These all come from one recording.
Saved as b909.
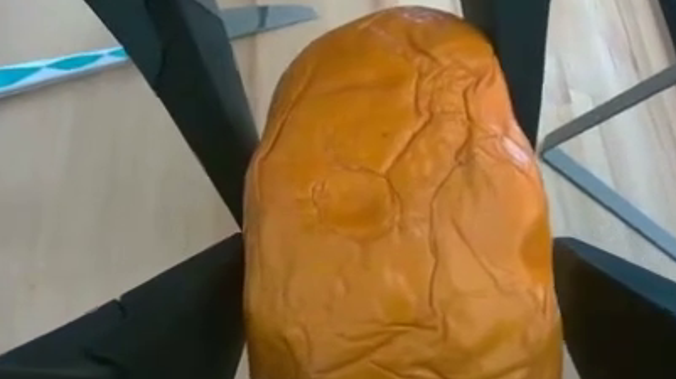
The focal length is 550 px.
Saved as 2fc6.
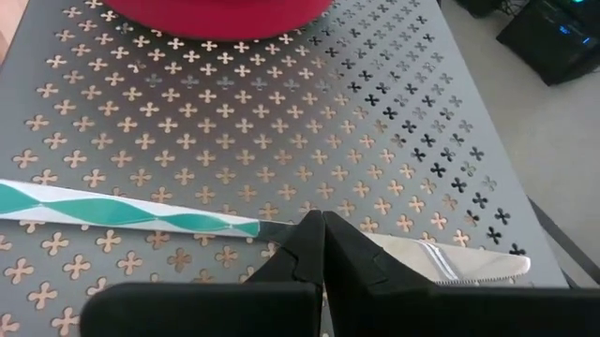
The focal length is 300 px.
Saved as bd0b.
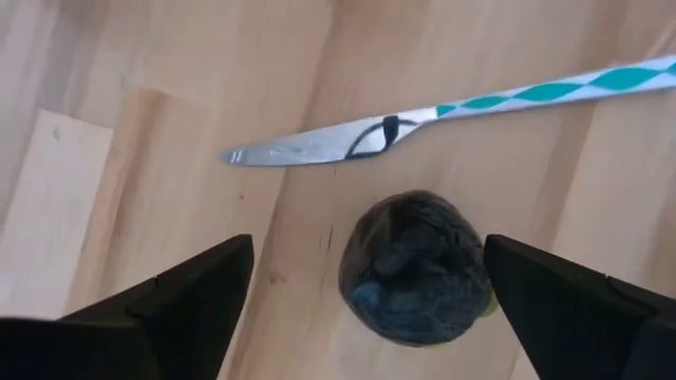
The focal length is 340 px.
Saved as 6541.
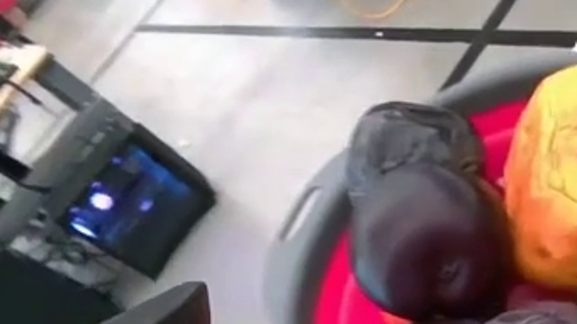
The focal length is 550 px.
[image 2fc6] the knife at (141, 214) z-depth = 10.9 cm
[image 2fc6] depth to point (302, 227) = 8.9 cm
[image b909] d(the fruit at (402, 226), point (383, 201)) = 0.5 cm
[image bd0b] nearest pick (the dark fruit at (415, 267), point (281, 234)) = the dark fruit at (415, 267)
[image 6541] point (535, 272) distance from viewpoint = 17.2 cm
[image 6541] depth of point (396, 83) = 218.3 cm
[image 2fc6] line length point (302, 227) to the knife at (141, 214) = 6.1 cm
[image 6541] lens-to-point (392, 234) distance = 16.9 cm
